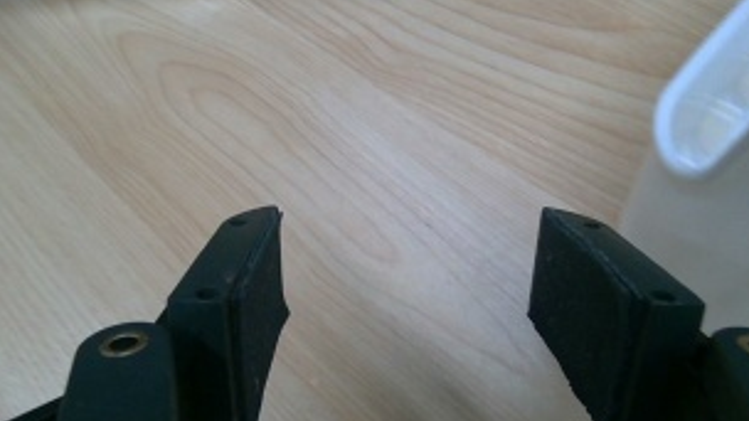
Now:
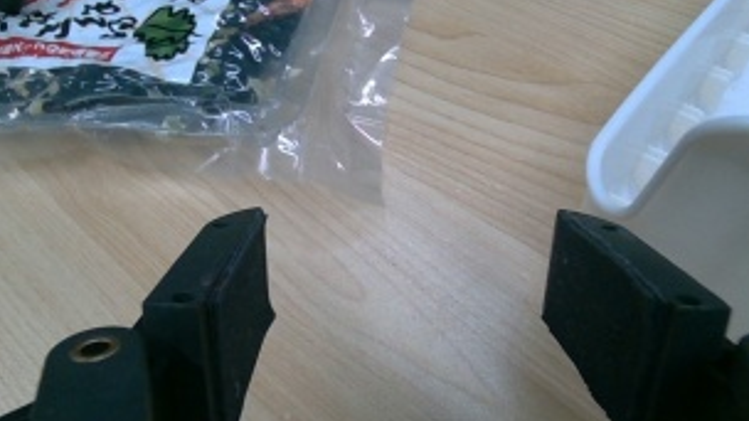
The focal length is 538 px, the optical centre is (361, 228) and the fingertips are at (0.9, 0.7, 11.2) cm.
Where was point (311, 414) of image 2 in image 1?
[339, 381]
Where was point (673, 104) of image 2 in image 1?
out of view
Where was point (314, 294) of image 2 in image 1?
[343, 254]
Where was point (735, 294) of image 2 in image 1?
out of view
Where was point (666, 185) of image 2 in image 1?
out of view
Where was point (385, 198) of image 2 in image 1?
[420, 153]
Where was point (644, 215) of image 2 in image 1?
[726, 177]
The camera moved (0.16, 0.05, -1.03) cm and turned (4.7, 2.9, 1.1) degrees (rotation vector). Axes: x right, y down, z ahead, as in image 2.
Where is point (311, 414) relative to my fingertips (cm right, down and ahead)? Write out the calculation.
Same point in image 1: (339, 381)
Lens distortion: small
Without the rotation = (339, 381) rotated by (-4.7, -2.9, -1.1) degrees = (314, 431)
Disparity in y = 431 - 414 = 17 px
Pixels from centre = 431 - 228 = 203 px
Depth = (focal length * move down - pixels from centre * move ahead) / disparity = (538 * 0.05 - 203 * (-1.03)) / 17 = (26.9 - (-209.09)) / 17 = 235.99 / 17 = 13.9 cm
Right of the camera = (x - centre x) * depth / focal length = (311 - 361) * 13.9 / 538 = -1.3 cm
Down from the camera = (y - centre y) * depth / focal length = (414 - 228) * 13.9 / 538 = 4.8 cm
Offset = (right, down, depth) - fingertips = (-1.3, 4.8, 13.9) - (0.9, 0.7, 11.2) = (-2.2, 4.1, 2.7) cm
Between the fingers? no
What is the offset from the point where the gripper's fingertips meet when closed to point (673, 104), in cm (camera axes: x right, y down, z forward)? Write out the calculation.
Same point in image 1: out of view, so can't triangulate
Depth: about 16.6 cm
Right of the camera = (x - centre x) * depth / focal length = (673 - 361) * 16.6 / 538 = 9.6 cm
Down from the camera = (y - centre y) * depth / focal length = (104 - 228) * 16.6 / 538 = -3.8 cm
Offset = (right, down, depth) - fingertips = (9.6, -3.8, 16.6) - (0.9, 0.7, 11.2) = (8.7, -4.5, 5.4) cm
Between the fingers? no
